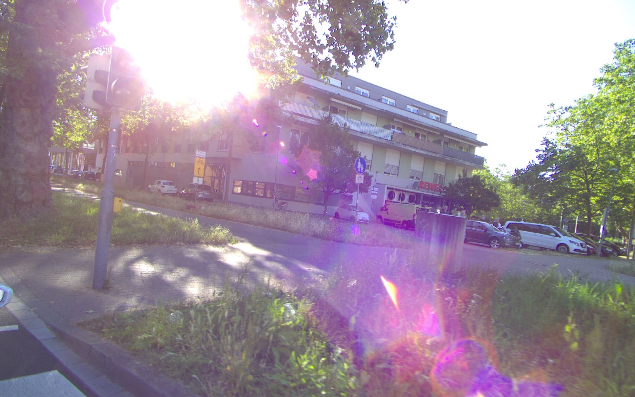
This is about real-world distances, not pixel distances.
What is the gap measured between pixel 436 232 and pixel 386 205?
85.0 ft

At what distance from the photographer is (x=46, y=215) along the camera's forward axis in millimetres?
7942

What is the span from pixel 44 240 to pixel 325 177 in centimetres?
2529

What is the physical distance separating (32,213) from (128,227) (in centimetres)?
200

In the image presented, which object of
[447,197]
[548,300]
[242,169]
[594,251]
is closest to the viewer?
[548,300]

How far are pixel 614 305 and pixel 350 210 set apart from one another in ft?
83.7

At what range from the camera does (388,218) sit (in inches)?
1219

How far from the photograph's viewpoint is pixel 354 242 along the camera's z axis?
11.4 metres

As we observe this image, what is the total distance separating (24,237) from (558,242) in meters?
27.1

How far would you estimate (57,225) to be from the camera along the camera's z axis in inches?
296

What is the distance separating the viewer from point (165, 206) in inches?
669

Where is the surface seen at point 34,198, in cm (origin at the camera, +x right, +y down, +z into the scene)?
(-668, -19, 767)

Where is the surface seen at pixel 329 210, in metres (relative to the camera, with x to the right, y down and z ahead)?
(1.11, 0.34, 32.67)

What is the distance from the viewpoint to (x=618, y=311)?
397cm

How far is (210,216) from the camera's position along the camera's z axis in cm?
1505

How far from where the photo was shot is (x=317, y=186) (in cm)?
3174

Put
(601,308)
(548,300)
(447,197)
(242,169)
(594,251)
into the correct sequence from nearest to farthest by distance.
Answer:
(601,308) < (548,300) < (594,251) < (242,169) < (447,197)

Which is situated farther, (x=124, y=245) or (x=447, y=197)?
(x=447, y=197)

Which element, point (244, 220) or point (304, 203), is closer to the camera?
point (244, 220)

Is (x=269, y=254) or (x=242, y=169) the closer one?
(x=269, y=254)

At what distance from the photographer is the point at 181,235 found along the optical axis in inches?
332

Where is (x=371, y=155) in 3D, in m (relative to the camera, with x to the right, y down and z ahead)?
(5.66, -5.33, 34.83)

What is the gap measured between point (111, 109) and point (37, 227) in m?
4.58
